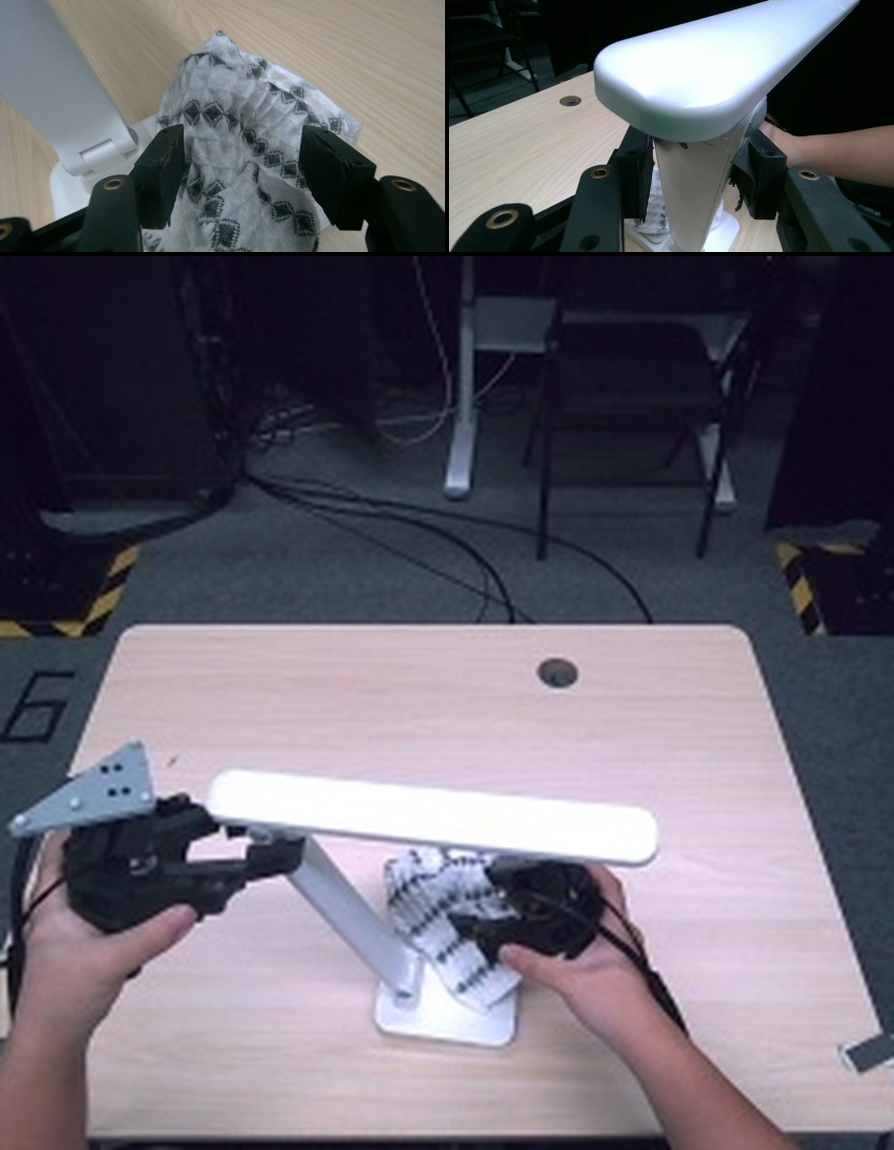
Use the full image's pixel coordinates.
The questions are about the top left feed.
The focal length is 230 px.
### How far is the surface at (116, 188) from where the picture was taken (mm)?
roughly 62mm

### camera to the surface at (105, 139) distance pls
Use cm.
roughly 12.6cm

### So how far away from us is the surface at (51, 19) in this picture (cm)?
roughly 9.3cm

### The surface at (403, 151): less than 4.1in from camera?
no

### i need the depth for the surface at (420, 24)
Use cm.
roughly 23.5cm

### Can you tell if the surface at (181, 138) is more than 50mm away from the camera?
yes

